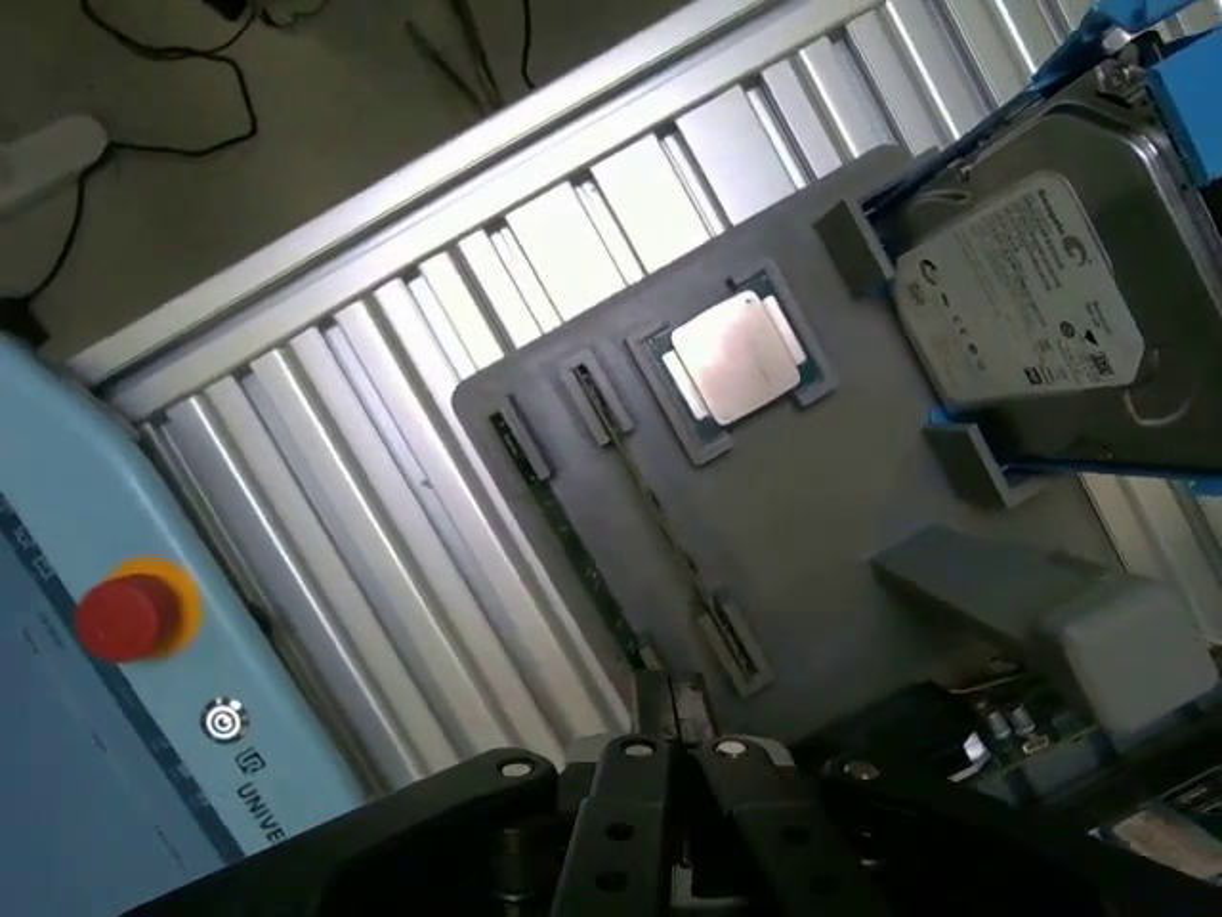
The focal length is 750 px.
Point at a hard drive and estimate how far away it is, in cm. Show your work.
Pixel: (1043, 289)
Edges: (993, 137), (1153, 467)
Size in pixels = √((1153 − 993)² + (467 − 137)²) = 367 px
True size ≈ 9.9 cm
Depth = focal length × true size / size in pixels = 750 × 9.9 / 367 = 20.2 cm
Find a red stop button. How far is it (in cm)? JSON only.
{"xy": [130, 612], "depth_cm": 25.3}
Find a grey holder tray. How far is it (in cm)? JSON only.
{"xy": [823, 516], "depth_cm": 30.5}
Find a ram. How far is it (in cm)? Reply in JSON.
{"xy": [575, 556], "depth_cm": 29.9}
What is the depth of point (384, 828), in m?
0.09
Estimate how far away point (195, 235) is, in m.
1.14
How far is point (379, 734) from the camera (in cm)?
31.8
